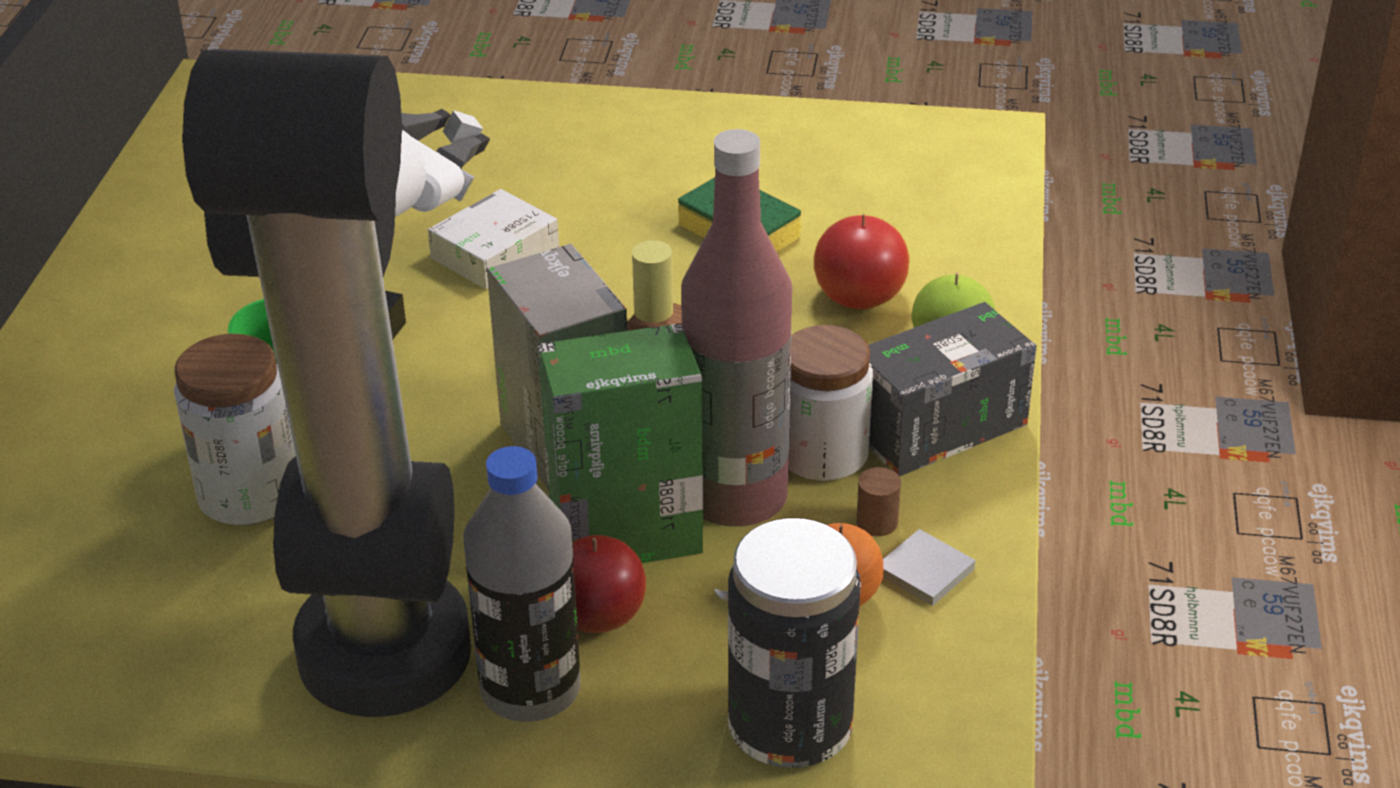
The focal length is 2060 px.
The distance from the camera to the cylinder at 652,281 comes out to 1.49 meters.
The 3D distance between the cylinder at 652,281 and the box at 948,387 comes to 0.23 meters.
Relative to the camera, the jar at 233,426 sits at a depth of 1.43 meters.
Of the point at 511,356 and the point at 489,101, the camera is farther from the point at 489,101.
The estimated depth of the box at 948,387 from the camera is 1.50 meters.
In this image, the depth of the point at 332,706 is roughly 1.35 meters.
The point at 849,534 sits 1.40 meters from the camera.
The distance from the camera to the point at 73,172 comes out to 1.80 meters.
